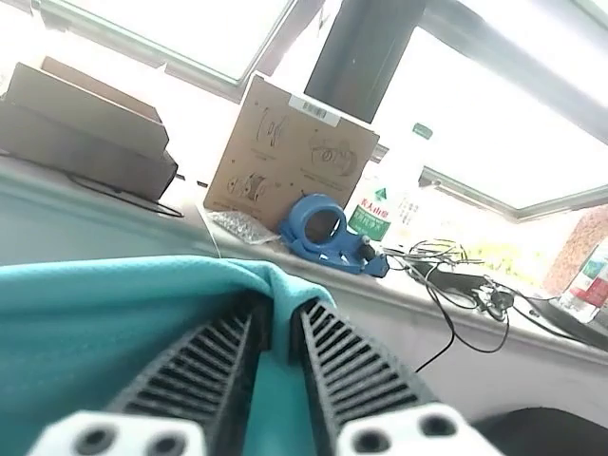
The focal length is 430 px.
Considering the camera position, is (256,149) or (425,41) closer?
(256,149)

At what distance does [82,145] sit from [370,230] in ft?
1.420

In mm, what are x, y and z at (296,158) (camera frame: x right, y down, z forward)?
(-3, -91, 612)

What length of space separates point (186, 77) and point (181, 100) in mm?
45

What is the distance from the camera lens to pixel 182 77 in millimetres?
840

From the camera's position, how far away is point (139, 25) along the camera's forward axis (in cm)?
80.0

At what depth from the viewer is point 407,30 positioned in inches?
25.03

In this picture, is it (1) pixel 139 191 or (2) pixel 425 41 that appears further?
(2) pixel 425 41

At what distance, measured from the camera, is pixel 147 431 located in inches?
2.86

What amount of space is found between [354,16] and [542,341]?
630mm

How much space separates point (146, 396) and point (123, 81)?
33.91 inches

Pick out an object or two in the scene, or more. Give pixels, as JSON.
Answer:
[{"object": "turquoise shirt", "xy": [104, 324]}]

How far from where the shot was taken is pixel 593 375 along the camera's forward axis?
2.684 feet

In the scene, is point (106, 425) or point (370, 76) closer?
point (106, 425)

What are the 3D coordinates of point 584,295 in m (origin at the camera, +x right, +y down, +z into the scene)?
(0.613, 0.159, 0.929)

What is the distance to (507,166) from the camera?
41.16 inches

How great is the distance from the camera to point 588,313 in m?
0.913

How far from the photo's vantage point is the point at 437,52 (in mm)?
818
